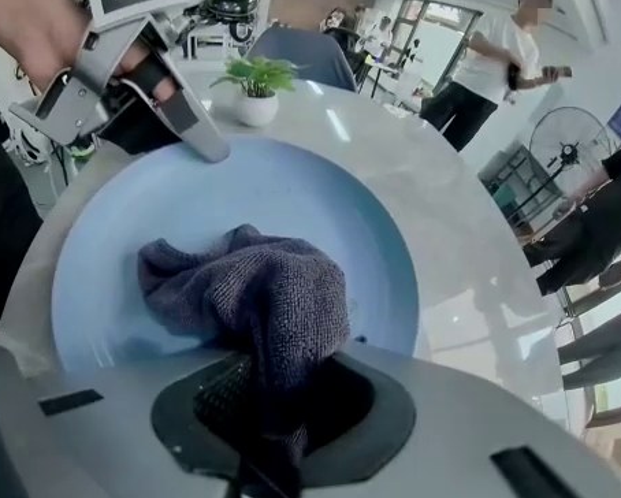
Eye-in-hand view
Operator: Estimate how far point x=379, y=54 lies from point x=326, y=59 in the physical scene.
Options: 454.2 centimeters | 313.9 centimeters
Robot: 454.2 centimeters
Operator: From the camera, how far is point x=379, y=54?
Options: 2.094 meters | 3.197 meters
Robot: 3.197 meters
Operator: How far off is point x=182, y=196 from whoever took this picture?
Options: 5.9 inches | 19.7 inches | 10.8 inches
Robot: 5.9 inches
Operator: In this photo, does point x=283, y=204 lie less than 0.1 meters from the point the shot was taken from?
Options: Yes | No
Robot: No
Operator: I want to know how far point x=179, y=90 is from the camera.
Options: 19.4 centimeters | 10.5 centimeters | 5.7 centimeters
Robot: 10.5 centimeters
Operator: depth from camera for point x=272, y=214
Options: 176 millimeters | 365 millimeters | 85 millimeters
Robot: 176 millimeters
